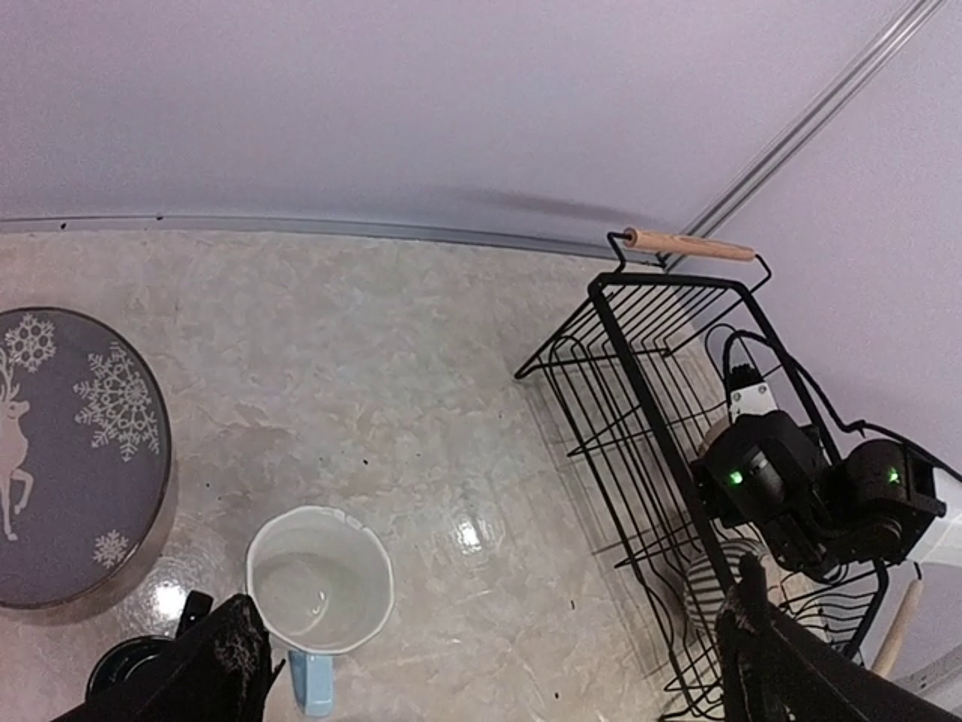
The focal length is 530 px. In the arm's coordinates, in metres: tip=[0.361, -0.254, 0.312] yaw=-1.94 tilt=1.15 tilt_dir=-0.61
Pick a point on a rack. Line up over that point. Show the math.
Rack: pixel (636, 382)
Where the gripper would land: (304, 664)
Gap right in the picture ≈ 0.216 m
Gap up in the picture ≈ 0.212 m
Picture right, in the arm's axes = (cos(yaw), sin(yaw)) = (cos(-1.94), sin(-1.94)) = (-0.361, -0.933)
Picture up, in the arm's axes = (-sin(yaw), cos(yaw)) = (0.933, -0.361)
Move = gap right × picture right + gap up × picture up = 0.216 × (-0.361, -0.933) + 0.212 × (0.933, -0.361) = (0.120, -0.278) m
Goal = tip + move = (0.361, -0.254) + (0.120, -0.278) = (0.481, -0.532) m
Length of the move = √(0.120² + (-0.278)²) = 0.303 m
Already lined up (within 0.02 m)? 0.303 ≥ 0.02, so no
